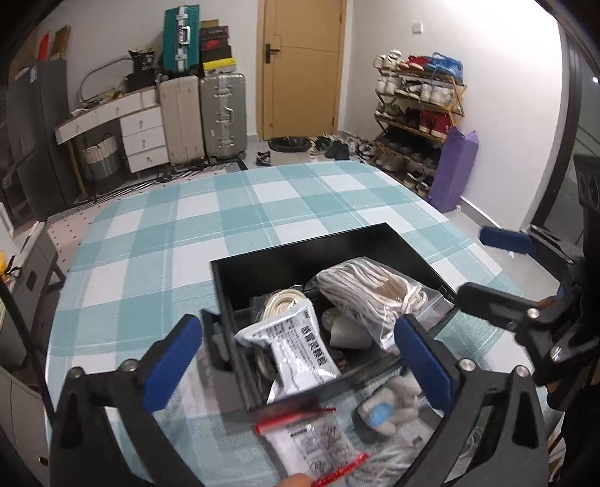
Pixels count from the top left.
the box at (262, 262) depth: 19.1 cm.
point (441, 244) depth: 32.4 cm.
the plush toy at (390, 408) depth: 13.0 cm.
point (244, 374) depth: 11.3 cm.
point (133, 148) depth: 129.0 cm.
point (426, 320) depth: 14.0 cm.
